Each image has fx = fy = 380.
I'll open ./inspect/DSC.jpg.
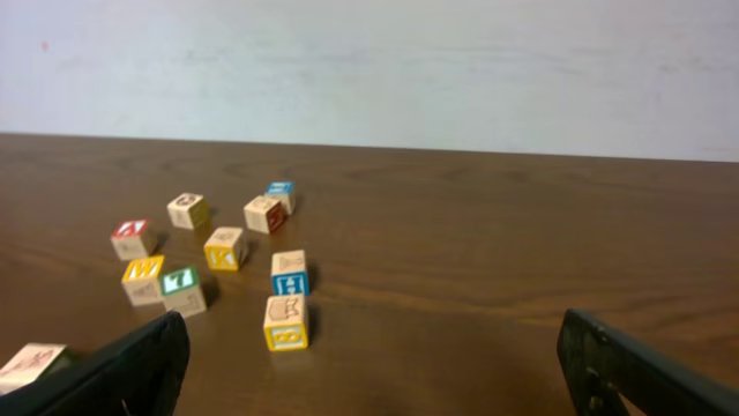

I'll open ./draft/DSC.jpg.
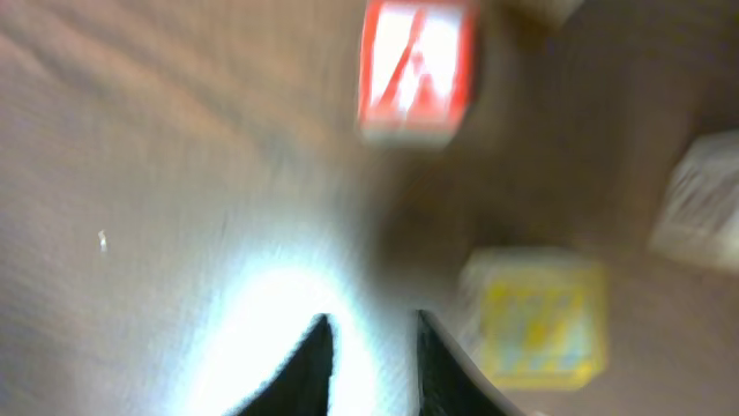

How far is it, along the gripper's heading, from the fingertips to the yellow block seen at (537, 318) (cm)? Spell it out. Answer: One centimetre
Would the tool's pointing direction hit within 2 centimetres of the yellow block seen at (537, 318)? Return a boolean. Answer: False
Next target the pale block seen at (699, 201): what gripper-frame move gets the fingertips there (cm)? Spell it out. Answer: Right by eleven centimetres, up by two centimetres, forward by four centimetres
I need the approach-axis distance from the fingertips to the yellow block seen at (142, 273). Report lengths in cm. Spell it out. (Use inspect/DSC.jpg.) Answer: Twenty centimetres
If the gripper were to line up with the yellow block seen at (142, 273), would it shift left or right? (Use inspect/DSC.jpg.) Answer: Left
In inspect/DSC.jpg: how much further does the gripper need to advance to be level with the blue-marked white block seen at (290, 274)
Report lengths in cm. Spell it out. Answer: Twenty centimetres
